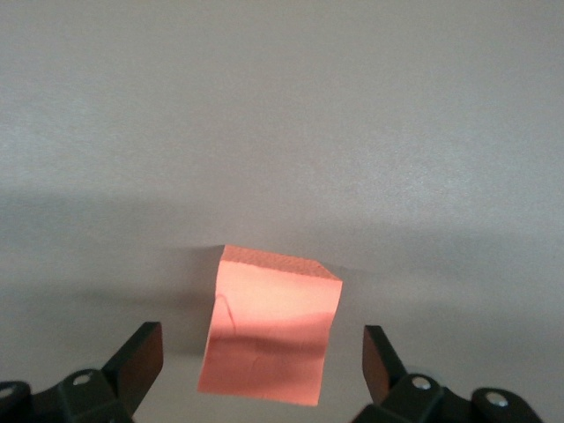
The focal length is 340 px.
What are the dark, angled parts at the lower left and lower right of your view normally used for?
They are normally used for grasping and holding objects.
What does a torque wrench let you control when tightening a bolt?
It lets you control how much turning force is applied to the bolt.
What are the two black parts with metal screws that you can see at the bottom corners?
Your gripper's fingers
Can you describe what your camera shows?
A salmon-orange, roughly rectangular object sits on a plain grey surface, with a black gripper finger on either side of the view and shadows falling across the scene.
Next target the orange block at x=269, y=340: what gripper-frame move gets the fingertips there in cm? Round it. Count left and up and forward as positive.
+0, +1, -1
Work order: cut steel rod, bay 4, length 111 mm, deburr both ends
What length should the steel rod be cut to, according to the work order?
The steel rod should be cut to 111 mm.
